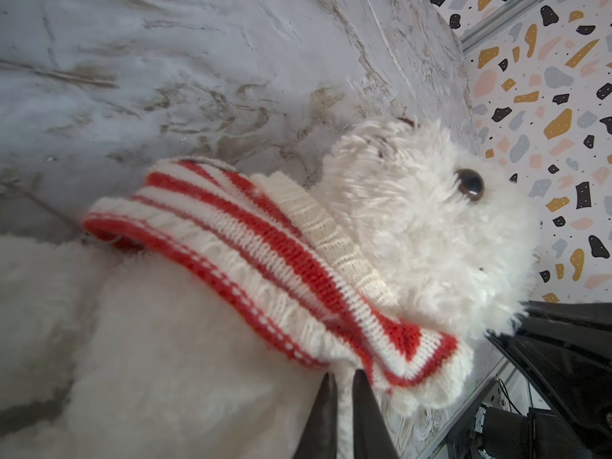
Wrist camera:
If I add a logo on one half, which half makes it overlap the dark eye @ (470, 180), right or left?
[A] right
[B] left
A
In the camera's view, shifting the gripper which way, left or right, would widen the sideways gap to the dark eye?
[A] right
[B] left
B
